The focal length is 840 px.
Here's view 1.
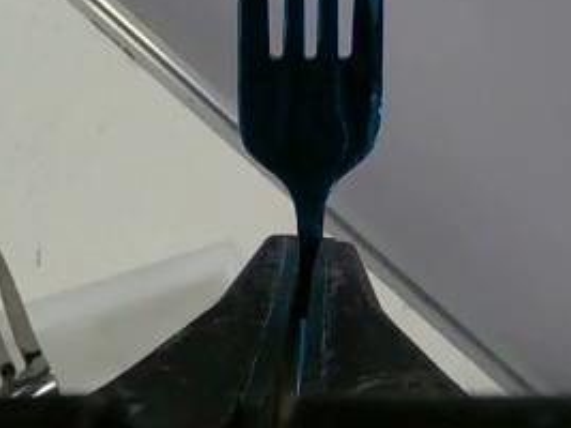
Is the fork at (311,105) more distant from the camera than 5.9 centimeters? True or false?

True.

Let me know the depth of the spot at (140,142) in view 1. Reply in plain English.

Depth: 39.5 centimeters.

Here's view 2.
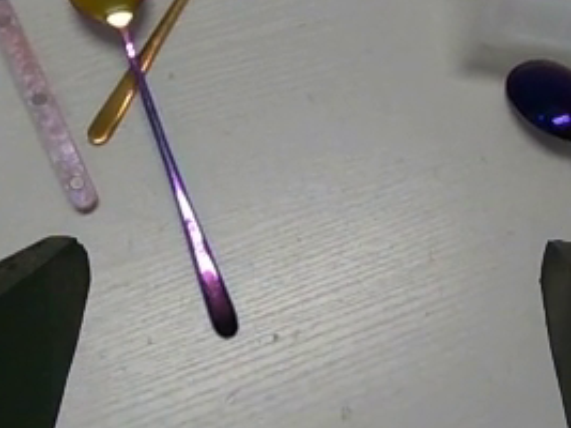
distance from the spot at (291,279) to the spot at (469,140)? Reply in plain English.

Roughly 11.2 centimeters.

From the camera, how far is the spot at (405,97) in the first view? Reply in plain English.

46.3 centimeters, roughly.

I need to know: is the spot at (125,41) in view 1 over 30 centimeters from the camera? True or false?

True.

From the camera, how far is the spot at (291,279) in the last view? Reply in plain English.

The camera is 38.4 centimeters from the spot at (291,279) in the last view.

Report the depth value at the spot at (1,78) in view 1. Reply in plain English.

That's 36.5 centimeters.

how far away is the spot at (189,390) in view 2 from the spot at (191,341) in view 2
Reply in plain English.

Around 2.1 centimeters.

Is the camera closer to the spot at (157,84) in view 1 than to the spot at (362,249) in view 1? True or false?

True.

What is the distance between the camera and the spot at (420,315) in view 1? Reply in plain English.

47.7 centimeters.

